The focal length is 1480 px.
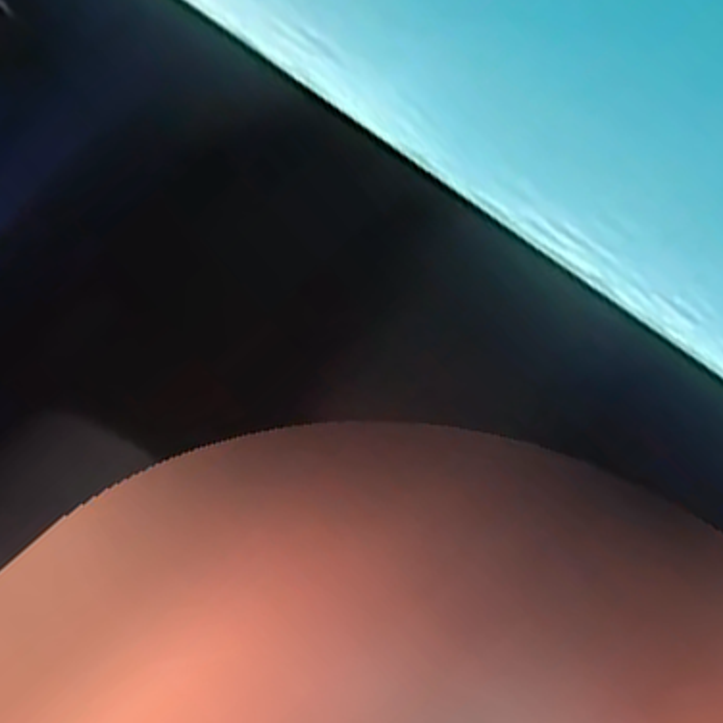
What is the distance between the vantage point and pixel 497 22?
0.33 m

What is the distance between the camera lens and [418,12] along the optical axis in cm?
32.5

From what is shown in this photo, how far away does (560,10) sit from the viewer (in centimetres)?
32.7

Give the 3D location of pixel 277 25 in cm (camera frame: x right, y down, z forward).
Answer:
(-1.7, -7.1, 31.6)

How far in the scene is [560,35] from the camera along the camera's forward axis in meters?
0.32

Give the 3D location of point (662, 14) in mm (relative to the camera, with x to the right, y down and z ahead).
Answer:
(66, -76, 326)

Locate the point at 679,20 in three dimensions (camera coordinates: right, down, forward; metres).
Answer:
(0.070, -0.075, 0.325)

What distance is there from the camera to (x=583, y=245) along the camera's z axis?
30.2 centimetres

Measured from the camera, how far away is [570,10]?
12.88 inches

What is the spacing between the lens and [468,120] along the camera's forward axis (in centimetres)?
31.5

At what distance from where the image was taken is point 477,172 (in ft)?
1.01

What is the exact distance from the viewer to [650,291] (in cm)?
29.9
